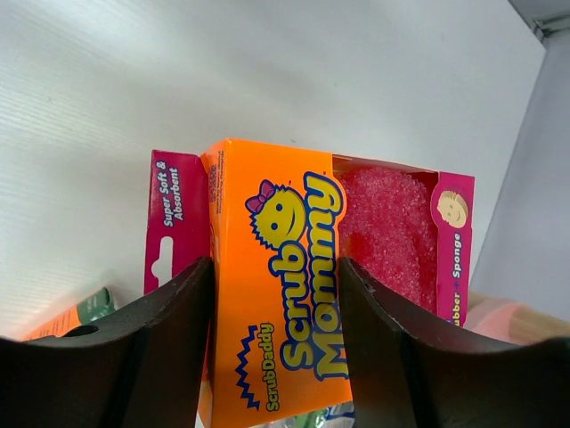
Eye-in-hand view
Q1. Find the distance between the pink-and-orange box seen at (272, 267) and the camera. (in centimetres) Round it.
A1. It's 13 centimetres away.

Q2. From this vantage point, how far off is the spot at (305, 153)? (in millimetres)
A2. I'd say 131 millimetres.

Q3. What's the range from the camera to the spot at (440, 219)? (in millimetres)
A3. Depth: 167 millimetres.

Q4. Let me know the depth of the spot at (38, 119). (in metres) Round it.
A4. About 0.27 metres.

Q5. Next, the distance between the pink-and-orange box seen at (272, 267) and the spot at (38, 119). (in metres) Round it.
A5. Roughly 0.25 metres in a straight line.

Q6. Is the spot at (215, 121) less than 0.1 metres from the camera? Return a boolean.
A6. false

